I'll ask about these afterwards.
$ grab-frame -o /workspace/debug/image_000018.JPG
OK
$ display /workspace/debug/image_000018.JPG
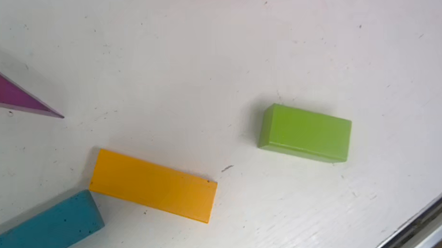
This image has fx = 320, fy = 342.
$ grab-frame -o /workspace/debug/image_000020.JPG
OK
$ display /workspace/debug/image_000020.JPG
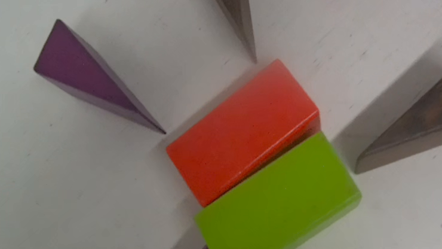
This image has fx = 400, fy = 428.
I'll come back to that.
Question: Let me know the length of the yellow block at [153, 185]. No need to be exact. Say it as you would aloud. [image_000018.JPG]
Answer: four inches

